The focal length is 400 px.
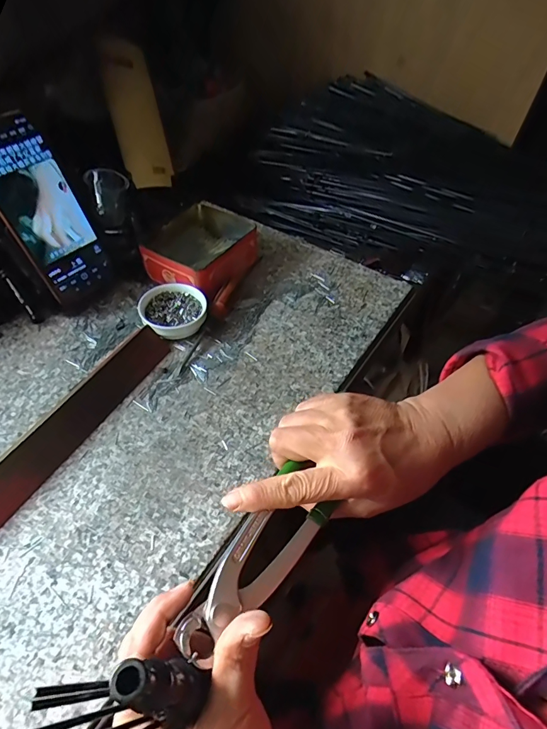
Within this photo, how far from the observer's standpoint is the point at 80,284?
1.535ft

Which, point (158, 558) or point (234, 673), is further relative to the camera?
point (158, 558)

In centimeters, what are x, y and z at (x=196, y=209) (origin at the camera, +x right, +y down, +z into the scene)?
(-10.2, -20.2, 56.5)

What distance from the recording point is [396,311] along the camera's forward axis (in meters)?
0.507

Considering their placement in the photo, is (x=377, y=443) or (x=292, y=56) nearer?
(x=377, y=443)

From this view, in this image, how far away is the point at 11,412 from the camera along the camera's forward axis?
0.384 meters

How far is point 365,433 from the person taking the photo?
0.246 meters

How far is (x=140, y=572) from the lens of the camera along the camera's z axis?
28.8 cm

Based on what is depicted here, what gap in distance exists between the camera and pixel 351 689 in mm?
320

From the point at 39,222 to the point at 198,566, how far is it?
37.1cm

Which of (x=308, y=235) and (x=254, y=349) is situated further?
(x=308, y=235)

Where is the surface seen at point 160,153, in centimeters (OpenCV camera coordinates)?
(-17.6, -32.2, 66.8)

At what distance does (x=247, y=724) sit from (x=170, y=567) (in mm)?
137

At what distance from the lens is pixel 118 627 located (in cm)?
26.3

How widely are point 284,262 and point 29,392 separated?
0.348m

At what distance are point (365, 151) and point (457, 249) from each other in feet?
0.805

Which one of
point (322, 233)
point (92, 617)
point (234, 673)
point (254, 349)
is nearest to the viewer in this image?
point (234, 673)

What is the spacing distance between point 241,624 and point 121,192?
0.532 meters

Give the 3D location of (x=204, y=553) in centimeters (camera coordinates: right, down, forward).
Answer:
(-5.4, 14.9, 29.9)

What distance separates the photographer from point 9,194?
40.5cm

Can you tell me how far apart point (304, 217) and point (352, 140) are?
16.2cm

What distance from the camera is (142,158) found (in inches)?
25.80

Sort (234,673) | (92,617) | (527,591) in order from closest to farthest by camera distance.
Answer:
(234,673) < (527,591) < (92,617)
